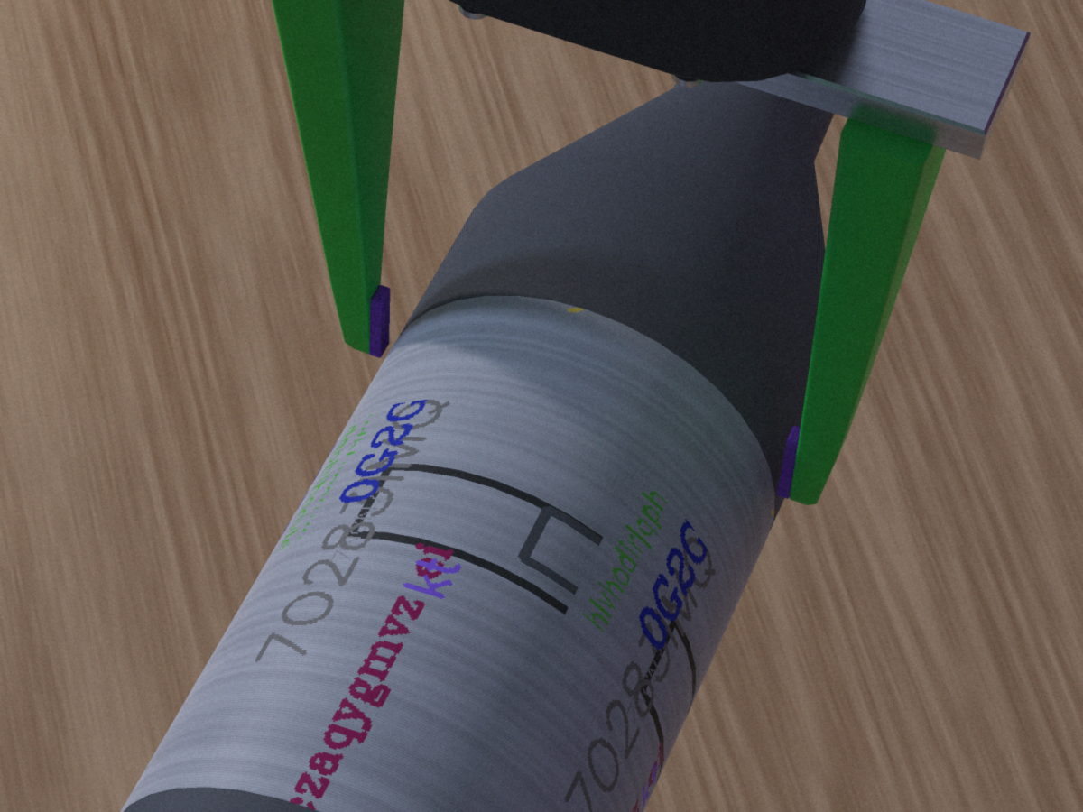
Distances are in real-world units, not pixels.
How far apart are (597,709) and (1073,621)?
241 millimetres

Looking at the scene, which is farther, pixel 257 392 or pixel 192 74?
pixel 192 74

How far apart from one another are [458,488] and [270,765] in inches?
2.37

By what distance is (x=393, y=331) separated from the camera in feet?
2.426

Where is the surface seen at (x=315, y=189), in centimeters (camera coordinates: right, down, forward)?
(-3.8, -3.7, 51.6)

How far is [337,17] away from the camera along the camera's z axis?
47.2cm

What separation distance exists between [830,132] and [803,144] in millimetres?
197

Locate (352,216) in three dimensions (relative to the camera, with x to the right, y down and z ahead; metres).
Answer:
(-0.032, -0.032, 0.518)

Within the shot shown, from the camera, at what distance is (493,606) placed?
0.482m

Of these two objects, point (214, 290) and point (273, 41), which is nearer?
point (214, 290)

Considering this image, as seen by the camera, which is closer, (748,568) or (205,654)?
(748,568)

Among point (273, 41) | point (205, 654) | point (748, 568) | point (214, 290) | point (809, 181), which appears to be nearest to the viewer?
point (748, 568)

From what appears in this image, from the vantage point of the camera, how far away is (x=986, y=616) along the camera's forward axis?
2.290 feet

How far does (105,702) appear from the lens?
2.221 feet

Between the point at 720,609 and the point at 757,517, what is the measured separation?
2.0 centimetres

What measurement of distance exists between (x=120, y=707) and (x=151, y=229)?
0.136m

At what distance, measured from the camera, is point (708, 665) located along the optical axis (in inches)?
20.66

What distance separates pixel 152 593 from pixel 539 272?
0.198m

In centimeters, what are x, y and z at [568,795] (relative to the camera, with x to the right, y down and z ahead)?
(0.4, 6.1, 47.7)

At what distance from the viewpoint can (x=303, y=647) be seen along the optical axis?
1.570 feet

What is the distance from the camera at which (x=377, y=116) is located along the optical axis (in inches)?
19.99

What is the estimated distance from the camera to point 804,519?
2.335ft

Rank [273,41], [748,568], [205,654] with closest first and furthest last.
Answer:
1. [748,568]
2. [205,654]
3. [273,41]
